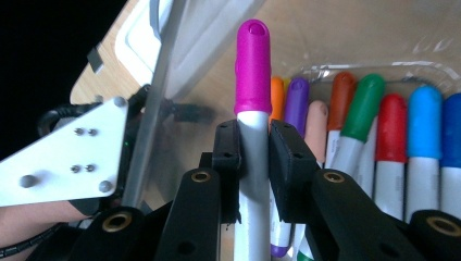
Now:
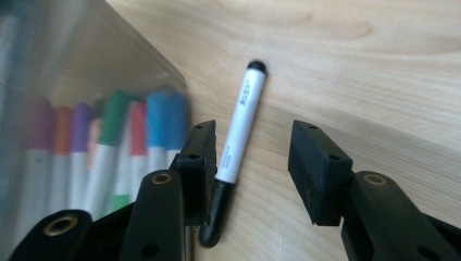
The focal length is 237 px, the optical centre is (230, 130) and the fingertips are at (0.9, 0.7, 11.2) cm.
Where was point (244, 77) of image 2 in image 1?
out of view
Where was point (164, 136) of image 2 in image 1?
[441, 146]
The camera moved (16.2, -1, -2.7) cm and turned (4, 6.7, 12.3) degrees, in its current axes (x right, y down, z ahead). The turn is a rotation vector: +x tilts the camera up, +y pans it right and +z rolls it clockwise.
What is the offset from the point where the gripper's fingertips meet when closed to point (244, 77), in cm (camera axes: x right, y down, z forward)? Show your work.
Same point in image 1: out of view, so can't triangulate
Estimated depth ~ 17.1 cm
Right of the camera = (x - centre x) * depth / focal length = (244 - 230) * 17.1 / 237 = 1.0 cm
Down from the camera = (y - centre y) * depth / focal length = (77 - 130) * 17.1 / 237 = -3.8 cm
From the fingertips = (right, down, depth) - fingertips = (1.0, -3.8, 17.1) - (0.9, 0.7, 11.2) = (0.1, -4.5, 5.9) cm
Between the fingers? no
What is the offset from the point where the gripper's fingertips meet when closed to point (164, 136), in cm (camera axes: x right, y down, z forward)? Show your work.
Same point in image 1: (441, 146)
Lens distortion: small
With the camera's turn undone = (441, 146) rotated by (-4, -6.7, -12.3) degrees = (396, 122)
Disparity in x = 396 - 164 = 232 px
Pixels from centre = 396 - 230 = 166 px
Depth = (focal length * move right - pixels from centre * move ahead) / disparity = (237 * 16.2 - 166 * (-2.7)) / 232 = (3839.4 - (-448.2)) / 232 = 4287.6 / 232 = 18.5 cm
Right of the camera = (x - centre x) * depth / focal length = (164 - 230) * 18.5 / 237 = -5.2 cm
Down from the camera = (y - centre y) * depth / focal length = (136 - 130) * 18.5 / 237 = 0.5 cm
From the fingertips = (right, down, depth) - fingertips = (-5.2, 0.5, 18.5) - (0.9, 0.7, 11.2) = (-6.1, -0.2, 7.3) cm
Between the fingers? no
